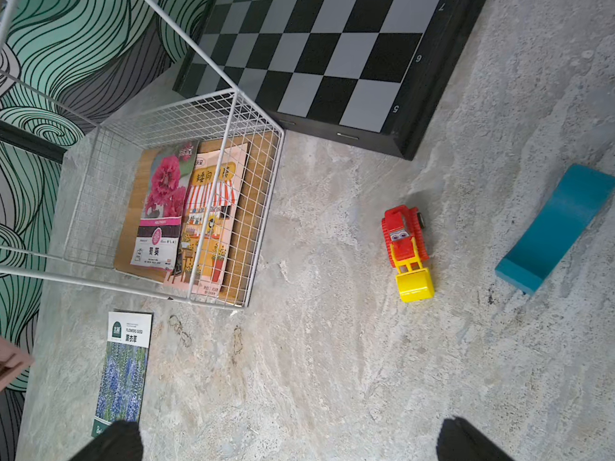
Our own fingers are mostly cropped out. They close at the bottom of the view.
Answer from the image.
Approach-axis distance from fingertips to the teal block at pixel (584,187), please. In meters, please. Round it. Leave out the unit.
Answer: 0.13
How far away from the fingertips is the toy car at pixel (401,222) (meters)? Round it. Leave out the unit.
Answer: 0.20
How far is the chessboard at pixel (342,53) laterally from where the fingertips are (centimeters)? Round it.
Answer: right by 6
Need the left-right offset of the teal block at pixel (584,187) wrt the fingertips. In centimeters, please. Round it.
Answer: right by 19
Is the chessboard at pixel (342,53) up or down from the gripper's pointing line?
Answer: up
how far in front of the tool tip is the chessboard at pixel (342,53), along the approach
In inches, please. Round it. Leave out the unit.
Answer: 11
